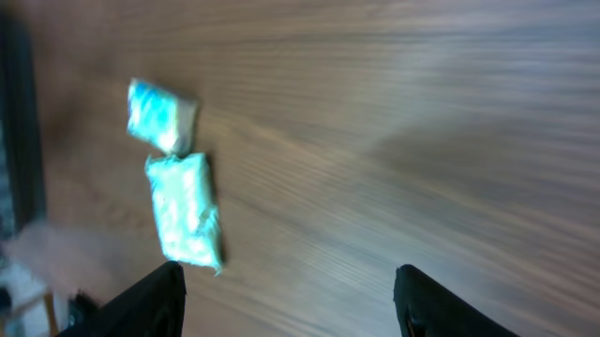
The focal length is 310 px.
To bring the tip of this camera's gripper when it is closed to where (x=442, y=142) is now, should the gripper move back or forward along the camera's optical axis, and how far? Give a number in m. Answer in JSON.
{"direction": "forward", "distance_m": 0.106}

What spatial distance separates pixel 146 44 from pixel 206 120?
4.28 inches

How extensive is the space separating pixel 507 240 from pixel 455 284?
0.048 meters

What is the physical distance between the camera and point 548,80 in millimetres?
169

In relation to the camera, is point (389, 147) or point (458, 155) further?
point (389, 147)

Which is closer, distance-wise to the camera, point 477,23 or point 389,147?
point 477,23

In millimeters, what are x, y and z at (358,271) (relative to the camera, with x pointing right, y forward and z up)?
(51, 251, -87)

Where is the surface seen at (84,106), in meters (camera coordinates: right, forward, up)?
(-0.277, 0.393, 0.079)

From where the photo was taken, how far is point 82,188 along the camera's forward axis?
43.9 centimetres

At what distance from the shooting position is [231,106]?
278 millimetres

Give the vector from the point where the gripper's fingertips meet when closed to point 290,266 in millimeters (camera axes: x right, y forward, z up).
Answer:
(-6, 190, -58)

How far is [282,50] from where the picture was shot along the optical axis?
0.796ft

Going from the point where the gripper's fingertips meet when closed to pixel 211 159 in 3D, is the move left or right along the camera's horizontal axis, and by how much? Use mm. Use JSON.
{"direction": "left", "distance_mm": 86}

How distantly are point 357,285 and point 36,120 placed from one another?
52.1cm

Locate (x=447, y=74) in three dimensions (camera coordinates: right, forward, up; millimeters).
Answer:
(95, 192, 59)

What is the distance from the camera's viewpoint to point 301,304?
28.8cm

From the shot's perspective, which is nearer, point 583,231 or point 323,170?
point 583,231

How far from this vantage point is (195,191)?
0.292m

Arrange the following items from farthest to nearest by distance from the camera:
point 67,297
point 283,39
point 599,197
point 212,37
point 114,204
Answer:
point 67,297, point 114,204, point 212,37, point 283,39, point 599,197

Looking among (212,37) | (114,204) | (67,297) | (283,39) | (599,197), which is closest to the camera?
(599,197)

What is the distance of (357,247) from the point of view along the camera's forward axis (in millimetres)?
247

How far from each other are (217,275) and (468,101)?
293 millimetres

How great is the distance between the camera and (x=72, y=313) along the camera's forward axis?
0.501 meters

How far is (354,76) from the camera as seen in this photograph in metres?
0.220

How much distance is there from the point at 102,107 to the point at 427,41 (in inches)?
14.62

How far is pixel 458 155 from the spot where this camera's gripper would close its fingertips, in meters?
0.154

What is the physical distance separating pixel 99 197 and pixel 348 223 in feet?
1.183
